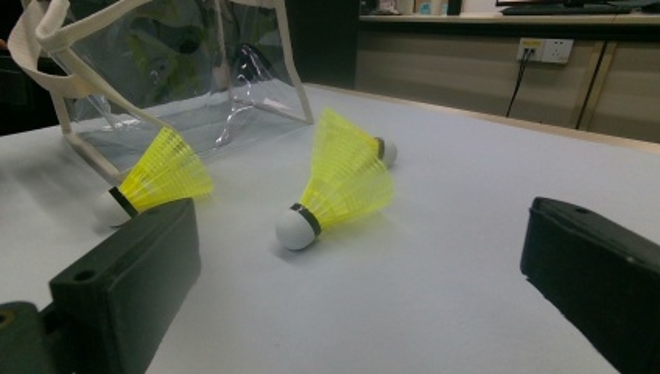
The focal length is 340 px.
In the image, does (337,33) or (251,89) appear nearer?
(251,89)

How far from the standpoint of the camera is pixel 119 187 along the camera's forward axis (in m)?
0.254

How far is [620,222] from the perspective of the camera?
238mm

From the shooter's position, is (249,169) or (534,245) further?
(249,169)

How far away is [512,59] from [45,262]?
5.305 feet

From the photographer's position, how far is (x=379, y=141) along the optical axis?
31.5cm

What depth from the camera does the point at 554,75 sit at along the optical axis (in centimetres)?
132.4

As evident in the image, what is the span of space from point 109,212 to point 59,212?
0.227 feet

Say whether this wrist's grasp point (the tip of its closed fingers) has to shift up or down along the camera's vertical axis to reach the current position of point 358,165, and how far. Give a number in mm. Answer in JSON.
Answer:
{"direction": "up", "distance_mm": 22}

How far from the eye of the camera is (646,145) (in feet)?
1.352

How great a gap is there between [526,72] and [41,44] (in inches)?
62.23

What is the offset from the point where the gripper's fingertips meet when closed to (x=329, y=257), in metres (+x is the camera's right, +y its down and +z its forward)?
(-0.009, 0.037, 0.103)

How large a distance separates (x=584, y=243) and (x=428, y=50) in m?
1.726

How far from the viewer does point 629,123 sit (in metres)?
1.243

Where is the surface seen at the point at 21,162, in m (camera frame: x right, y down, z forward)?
(-0.336, -0.027, 0.366)

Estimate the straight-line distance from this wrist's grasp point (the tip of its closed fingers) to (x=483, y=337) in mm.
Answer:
103

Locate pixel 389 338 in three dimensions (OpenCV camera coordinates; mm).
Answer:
(30, 73, 163)

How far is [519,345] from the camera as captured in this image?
157 mm

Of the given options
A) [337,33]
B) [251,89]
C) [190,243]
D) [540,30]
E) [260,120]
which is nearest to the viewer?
[190,243]

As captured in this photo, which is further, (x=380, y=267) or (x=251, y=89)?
(x=251, y=89)

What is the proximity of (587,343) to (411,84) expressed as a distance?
171.6 cm

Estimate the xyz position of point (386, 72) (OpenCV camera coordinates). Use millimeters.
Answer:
(310, -614, 1801)

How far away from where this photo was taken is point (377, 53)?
5.871 feet

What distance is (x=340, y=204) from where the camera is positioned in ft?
0.734

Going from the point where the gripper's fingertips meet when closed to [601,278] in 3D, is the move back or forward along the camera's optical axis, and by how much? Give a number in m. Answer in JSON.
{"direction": "back", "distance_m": 0.045}

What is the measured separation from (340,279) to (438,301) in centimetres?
5.5

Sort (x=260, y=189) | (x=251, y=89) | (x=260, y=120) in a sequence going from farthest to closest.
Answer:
(x=260, y=120) > (x=251, y=89) > (x=260, y=189)
